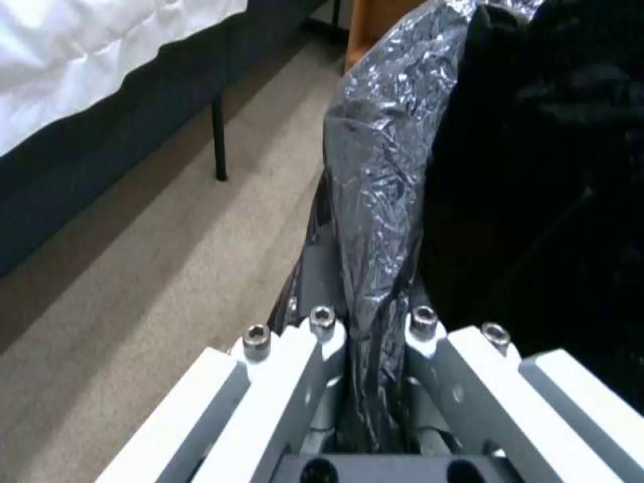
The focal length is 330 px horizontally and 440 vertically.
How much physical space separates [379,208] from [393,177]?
10 mm

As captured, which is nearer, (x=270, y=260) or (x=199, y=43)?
(x=199, y=43)

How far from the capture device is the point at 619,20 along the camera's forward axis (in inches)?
5.69

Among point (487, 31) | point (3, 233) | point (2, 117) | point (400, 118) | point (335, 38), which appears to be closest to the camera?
point (400, 118)

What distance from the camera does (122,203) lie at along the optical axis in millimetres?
730

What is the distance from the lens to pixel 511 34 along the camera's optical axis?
0.154 m

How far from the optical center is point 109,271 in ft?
2.040

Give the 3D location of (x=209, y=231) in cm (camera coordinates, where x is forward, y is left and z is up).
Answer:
(72.3, 24.9, 1.7)

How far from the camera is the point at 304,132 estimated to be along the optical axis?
1028mm

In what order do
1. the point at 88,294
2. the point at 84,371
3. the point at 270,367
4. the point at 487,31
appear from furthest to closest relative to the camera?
the point at 88,294 → the point at 84,371 → the point at 487,31 → the point at 270,367

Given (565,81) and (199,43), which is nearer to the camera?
(565,81)

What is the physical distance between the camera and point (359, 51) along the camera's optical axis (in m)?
1.312

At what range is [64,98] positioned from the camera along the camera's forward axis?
0.338 meters

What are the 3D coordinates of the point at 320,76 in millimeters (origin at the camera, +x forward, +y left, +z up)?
(1301, 9, 491)

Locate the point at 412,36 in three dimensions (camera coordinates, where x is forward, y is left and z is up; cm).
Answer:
(13.3, -3.7, 6.2)

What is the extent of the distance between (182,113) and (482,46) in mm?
546

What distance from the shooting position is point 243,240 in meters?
0.721

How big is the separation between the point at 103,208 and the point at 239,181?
0.994 ft

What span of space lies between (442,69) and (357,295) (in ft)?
0.249

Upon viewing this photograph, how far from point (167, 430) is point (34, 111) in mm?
374

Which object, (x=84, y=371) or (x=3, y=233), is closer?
(x=3, y=233)

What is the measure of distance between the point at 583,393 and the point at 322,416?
6.3 cm

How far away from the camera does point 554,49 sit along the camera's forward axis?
0.156 meters
